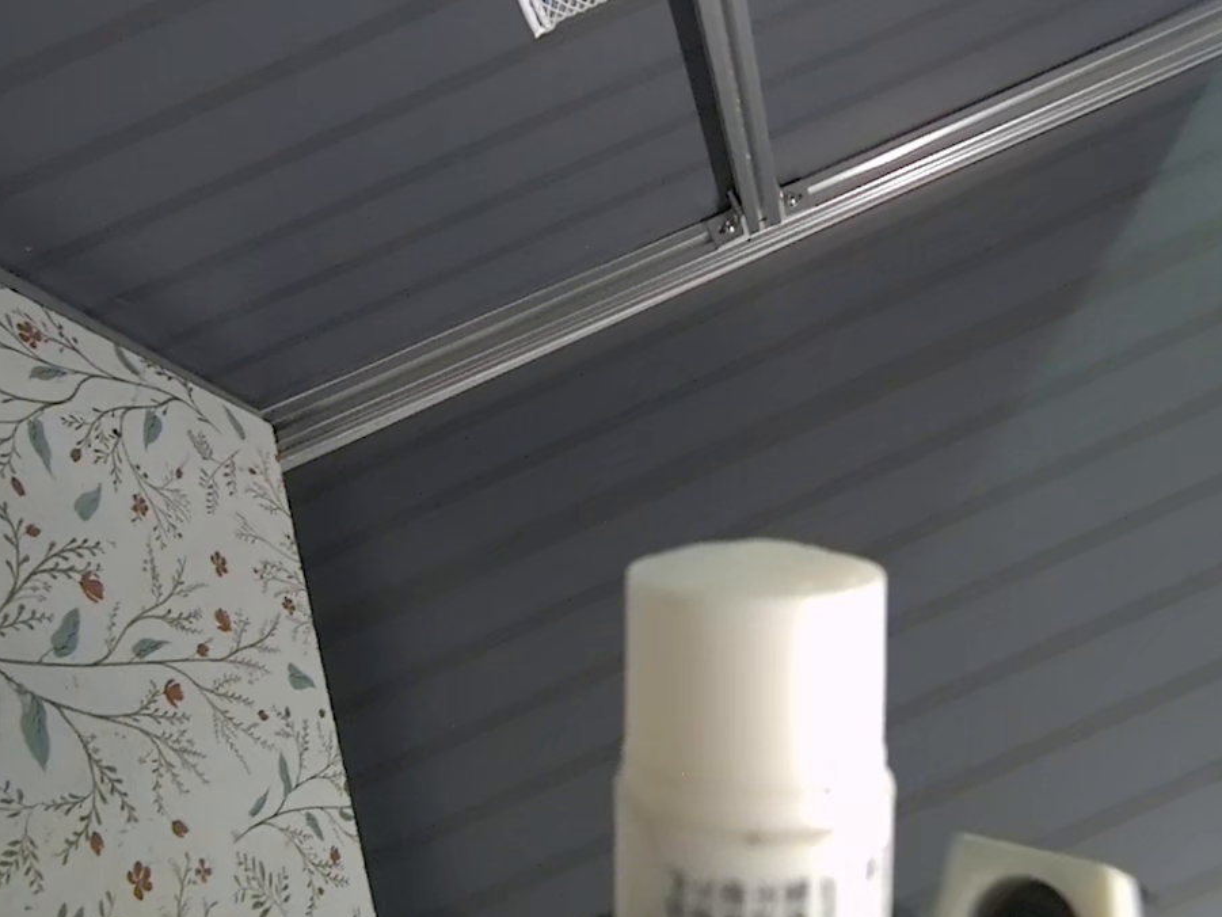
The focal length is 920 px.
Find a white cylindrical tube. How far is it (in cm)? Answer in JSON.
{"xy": [752, 798], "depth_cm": 7.2}
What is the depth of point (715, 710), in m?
0.072
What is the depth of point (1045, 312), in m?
0.751
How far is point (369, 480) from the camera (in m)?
0.797
